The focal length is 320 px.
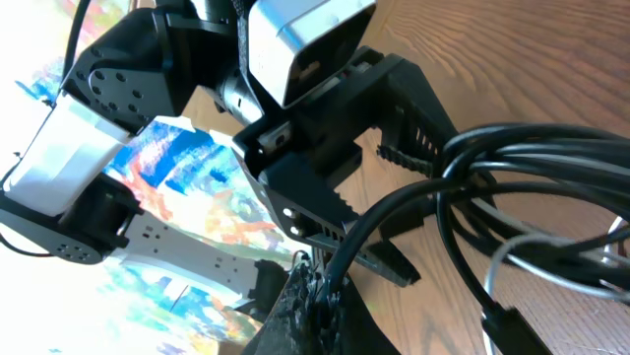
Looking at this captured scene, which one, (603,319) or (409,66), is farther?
(603,319)

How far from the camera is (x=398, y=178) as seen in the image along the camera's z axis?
1.650 feet

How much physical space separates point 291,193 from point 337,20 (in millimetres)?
73

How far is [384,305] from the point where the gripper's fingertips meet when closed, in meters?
0.375

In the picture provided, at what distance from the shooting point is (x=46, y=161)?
0.867ft

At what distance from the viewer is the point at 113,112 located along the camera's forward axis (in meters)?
0.221

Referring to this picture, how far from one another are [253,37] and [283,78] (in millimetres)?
20

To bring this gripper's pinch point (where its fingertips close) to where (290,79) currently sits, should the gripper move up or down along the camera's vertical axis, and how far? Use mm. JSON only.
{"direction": "up", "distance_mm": 71}

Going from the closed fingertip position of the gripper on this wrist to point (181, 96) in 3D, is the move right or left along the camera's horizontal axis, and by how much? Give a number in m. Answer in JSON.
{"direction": "left", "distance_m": 0.087}

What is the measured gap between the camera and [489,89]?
14.73 inches

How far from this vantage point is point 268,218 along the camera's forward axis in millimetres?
1181

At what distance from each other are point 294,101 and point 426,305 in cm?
30.9

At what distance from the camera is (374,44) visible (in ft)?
2.738

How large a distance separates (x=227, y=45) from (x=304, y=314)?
180 mm

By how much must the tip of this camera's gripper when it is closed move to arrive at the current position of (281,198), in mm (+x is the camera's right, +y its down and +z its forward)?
(-14, -24, 52)

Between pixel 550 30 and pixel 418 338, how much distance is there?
0.349 meters

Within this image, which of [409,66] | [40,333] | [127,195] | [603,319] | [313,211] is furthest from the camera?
[40,333]

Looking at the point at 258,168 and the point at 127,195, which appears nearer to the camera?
the point at 258,168

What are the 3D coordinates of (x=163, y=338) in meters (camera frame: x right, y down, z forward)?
(-0.723, 0.793, 1.546)

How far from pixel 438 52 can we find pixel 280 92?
0.469 meters

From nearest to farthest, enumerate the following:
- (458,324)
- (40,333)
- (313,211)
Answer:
(313,211), (458,324), (40,333)

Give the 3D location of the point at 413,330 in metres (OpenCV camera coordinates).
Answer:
(0.116, 0.176, 0.361)

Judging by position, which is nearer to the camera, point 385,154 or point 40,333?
point 385,154

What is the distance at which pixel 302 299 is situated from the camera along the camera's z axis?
76 mm

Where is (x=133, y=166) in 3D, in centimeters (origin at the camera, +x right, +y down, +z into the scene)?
(-58.8, -3.2, 104.6)

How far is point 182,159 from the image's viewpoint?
103.5 cm

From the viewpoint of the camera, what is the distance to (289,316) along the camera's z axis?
68mm
